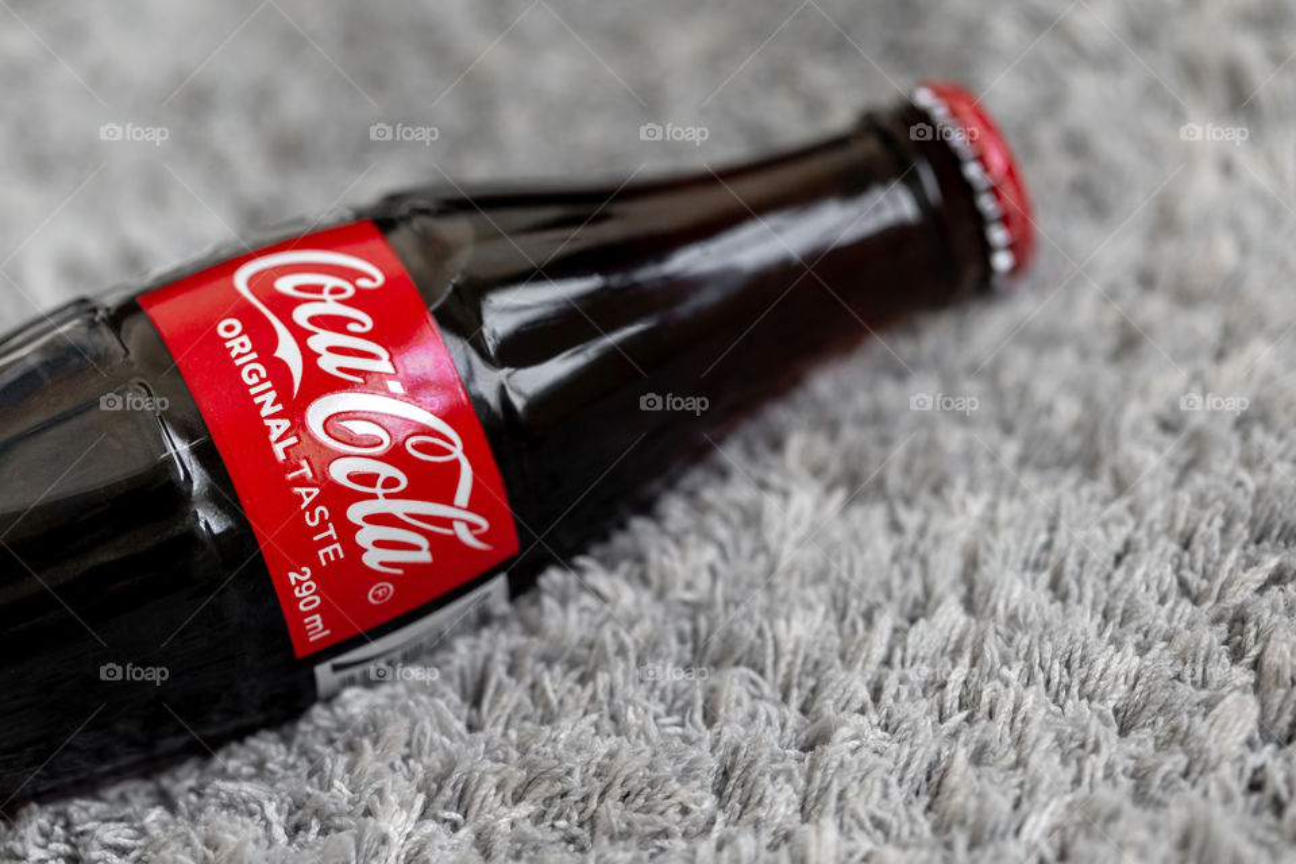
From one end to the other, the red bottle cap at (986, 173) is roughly 31mm.
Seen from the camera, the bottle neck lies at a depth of 252mm.
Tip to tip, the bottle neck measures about 78mm.
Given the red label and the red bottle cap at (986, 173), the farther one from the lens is the red bottle cap.
